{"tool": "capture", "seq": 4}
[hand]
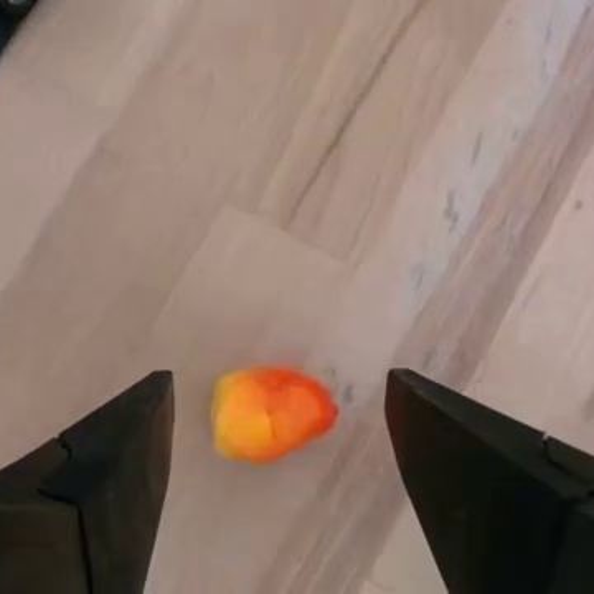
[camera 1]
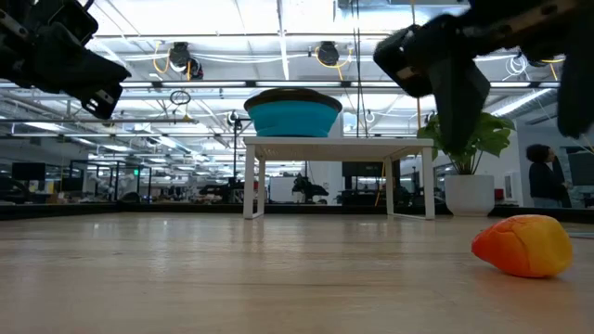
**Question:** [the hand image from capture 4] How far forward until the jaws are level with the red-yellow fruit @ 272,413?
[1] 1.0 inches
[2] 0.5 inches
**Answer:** [1]

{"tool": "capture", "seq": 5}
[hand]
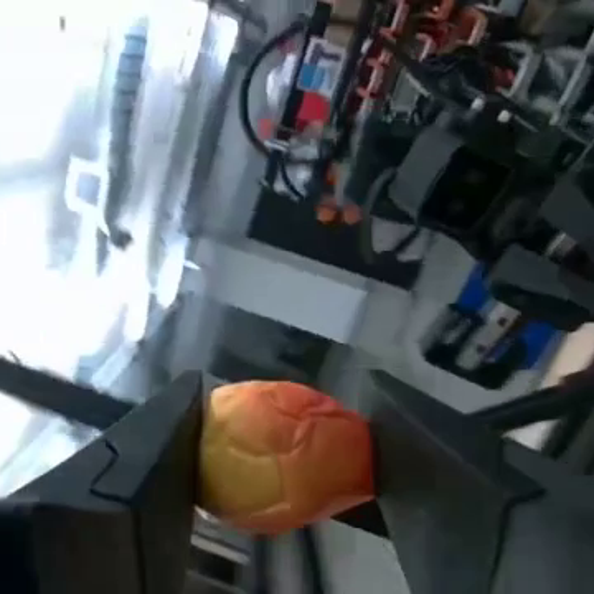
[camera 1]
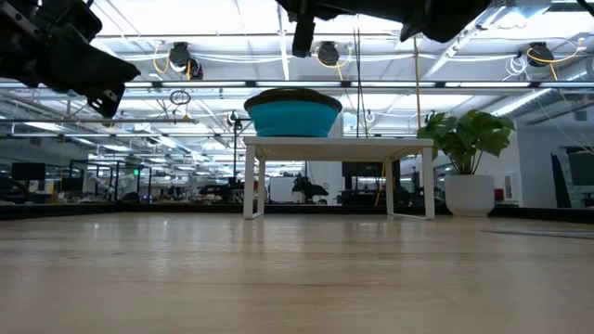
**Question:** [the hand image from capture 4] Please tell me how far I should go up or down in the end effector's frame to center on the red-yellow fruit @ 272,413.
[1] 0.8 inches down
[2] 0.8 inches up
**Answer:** [1]

